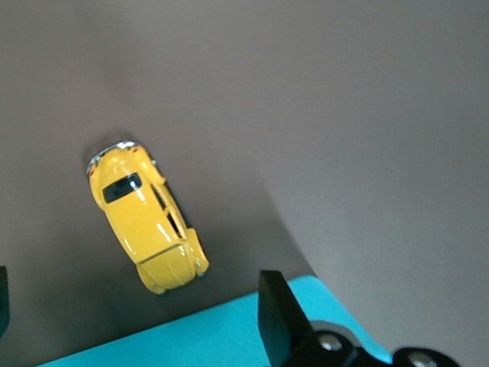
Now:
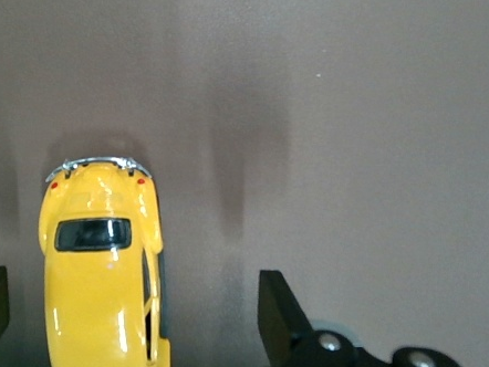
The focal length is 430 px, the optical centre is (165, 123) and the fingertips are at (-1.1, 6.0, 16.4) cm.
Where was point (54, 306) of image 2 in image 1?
[120, 232]
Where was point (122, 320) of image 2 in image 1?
[157, 222]
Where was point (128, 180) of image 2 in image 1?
[128, 153]
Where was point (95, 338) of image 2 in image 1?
[148, 236]
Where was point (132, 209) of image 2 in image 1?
[137, 166]
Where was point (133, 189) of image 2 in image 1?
[133, 156]
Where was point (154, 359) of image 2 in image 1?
[184, 237]
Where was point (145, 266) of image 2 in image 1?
[156, 192]
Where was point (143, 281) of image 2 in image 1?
[157, 199]
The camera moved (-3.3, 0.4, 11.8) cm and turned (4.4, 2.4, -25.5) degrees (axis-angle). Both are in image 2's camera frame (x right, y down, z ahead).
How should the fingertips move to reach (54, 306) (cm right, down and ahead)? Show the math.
Same point in image 1: (120, 232)
Lens distortion: small
Corrected for the turn = (120, 232) rotated by (-4.4, -2.4, 25.5) degrees = (50, 233)
Disparity in y = 233 - 306 = -73 px
Pixels from centre = 233 - 123 = 110 px
Depth = (focal length × move down - pixels from centre × move ahead) / disparity = (430 × 0.4 - 110 × 11.8) / (-73) = (172 - 1298) / (-73) = -1126 / (-73) = 15.4 cm
Right of the camera = (x - centre x) × depth / focal length = (54 - 165) × 15.4 / 430 = -4.0 cm
Down from the camera = (y - centre y) × depth / focal length = (306 - 123) × 15.4 / 430 = 6.6 cm
From the fingertips = (right, down, depth) - fingertips = (-4.0, 6.6, 15.4) - (-1.1, 6.0, 16.4) = (-2.9, 0.6, -1.0) cm
Is that point where the fingertips would close? maybe
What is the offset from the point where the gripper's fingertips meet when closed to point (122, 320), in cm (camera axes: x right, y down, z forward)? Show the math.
Same point in image 1: (157, 222)
Lens distortion: small
Corrected for the turn = (157, 222) rotated by (-4.4, -2.4, 25.5) degrees = (89, 239)
Disparity in y = 239 - 320 = -81 px
Pixels from centre = 239 - 123 = 116 px
Depth = (focal length × move down - pixels from centre × move ahead) / disparity = (430 × 0.4 - 116 × 11.8) / (-81) = (172 - 1368.8) / (-81) = -1196.8 / (-81) = 14.8 cm
Right of the camera = (x - centre x) × depth / focal length = (122 - 165) × 14.8 / 430 = -1.5 cm
Down from the camera = (y - centre y) × depth / focal length = (320 - 123) × 14.8 / 430 = 6.8 cm
From the fingertips = (right, down, depth) - fingertips = (-1.5, 6.8, 14.8) - (-1.1, 6.0, 16.4) = (-0.4, 0.8, -1.6) cm
Is that point where the fingertips would close? yes
